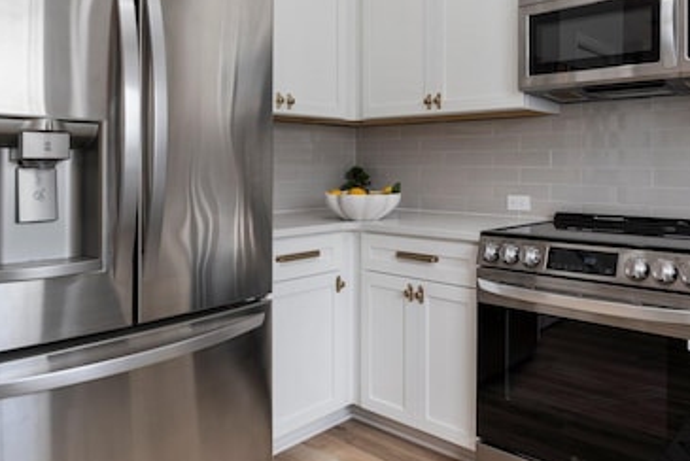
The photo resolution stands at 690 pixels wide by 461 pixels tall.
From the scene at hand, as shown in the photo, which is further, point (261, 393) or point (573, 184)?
point (573, 184)

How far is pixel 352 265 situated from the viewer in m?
2.56

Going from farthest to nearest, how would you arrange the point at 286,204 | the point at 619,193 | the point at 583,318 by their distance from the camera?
the point at 286,204 → the point at 619,193 → the point at 583,318

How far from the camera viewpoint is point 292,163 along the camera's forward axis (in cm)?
300

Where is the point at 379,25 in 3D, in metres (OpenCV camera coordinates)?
(0.17, -0.99, 2.64)

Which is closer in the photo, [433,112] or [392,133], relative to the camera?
[433,112]

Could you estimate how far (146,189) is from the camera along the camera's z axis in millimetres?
1611

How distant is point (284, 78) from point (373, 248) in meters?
0.84

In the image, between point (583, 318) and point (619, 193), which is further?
point (619, 193)

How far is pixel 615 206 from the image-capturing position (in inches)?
86.9

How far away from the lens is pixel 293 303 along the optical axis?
7.74ft

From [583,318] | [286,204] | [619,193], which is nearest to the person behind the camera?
[583,318]

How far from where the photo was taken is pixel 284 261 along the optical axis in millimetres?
2288

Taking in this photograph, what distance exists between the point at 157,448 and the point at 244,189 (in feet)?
2.52

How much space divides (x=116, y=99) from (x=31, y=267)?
17.9 inches

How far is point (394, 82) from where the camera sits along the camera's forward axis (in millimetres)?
2610

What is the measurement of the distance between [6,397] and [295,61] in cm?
164

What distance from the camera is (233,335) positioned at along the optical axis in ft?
6.05

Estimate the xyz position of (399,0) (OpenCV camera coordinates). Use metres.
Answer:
(0.26, -1.07, 2.53)

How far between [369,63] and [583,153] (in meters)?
1.11

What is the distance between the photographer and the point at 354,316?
2.59 meters

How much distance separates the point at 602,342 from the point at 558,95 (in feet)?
3.33

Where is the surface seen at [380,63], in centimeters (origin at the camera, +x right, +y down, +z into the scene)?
(18, -81, 265)
